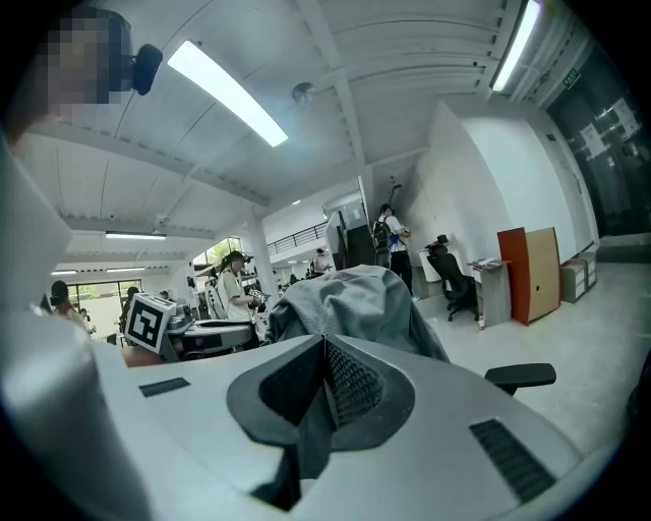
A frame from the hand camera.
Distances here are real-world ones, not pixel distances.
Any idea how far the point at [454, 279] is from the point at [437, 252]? Around 0.4 meters, point to point.
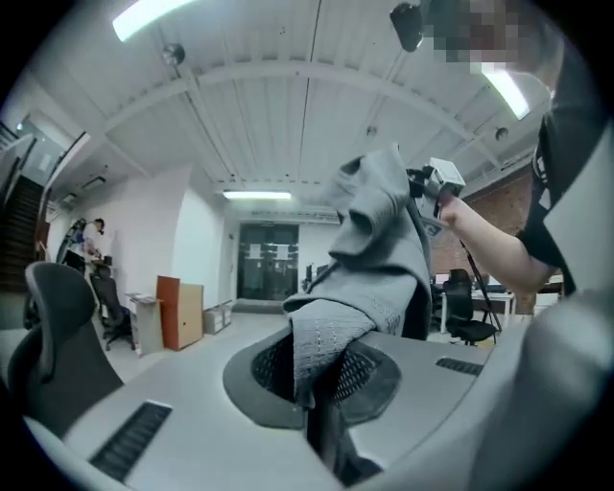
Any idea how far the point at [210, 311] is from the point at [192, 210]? Around 1.8 meters, point to point.
